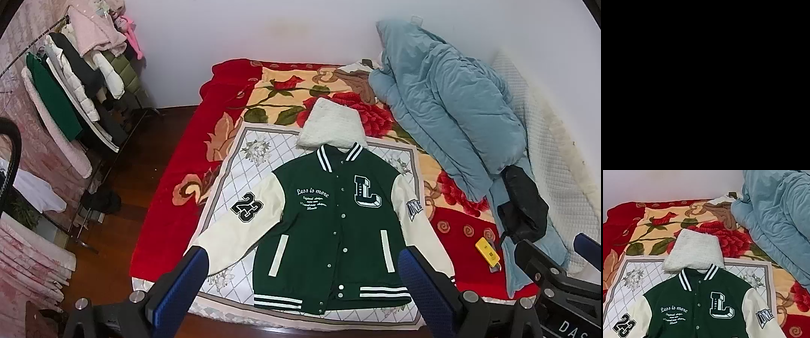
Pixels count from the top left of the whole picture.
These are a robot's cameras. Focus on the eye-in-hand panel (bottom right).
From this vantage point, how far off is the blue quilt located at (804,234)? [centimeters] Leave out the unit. 90.8
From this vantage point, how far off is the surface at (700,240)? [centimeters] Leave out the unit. 102.6
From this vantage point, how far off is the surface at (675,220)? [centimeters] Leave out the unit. 133.3
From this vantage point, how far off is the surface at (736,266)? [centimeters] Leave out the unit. 100.9
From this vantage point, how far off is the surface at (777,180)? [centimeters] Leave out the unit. 107.7
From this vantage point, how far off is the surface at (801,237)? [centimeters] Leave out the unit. 93.8
